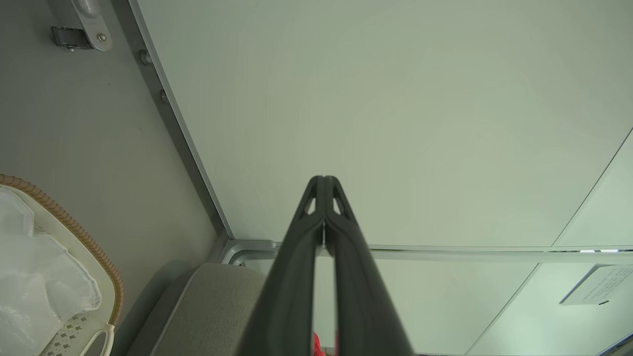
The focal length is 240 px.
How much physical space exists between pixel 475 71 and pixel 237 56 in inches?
20.75

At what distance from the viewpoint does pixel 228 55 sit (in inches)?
21.23

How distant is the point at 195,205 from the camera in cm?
81.9

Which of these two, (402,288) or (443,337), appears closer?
(402,288)

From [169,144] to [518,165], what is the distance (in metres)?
0.988

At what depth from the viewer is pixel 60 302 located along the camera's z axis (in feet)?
1.128

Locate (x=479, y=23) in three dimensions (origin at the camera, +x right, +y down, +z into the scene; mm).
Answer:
(315, -286, 457)

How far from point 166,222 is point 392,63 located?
0.736 m

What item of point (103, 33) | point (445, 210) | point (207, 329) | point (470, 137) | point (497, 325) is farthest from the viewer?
point (497, 325)

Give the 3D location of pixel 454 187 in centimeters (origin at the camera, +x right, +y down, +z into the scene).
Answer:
(40.0, 5.1, 70.3)

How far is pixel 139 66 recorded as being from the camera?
595mm

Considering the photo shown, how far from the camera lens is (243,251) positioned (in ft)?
3.118

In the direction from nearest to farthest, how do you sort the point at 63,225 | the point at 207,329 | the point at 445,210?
the point at 63,225
the point at 207,329
the point at 445,210

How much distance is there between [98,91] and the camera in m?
0.490

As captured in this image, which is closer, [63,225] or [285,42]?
[63,225]

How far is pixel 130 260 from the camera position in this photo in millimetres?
566

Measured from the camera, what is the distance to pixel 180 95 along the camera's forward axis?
1.984ft

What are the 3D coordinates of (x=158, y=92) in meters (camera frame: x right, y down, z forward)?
(-0.447, -0.218, 0.660)

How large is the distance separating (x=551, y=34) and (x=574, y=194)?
0.508 meters

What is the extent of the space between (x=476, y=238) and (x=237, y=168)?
2.732 ft

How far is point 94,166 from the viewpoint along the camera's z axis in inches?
19.01

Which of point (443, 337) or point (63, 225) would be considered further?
point (443, 337)

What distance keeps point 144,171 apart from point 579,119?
42.90 inches
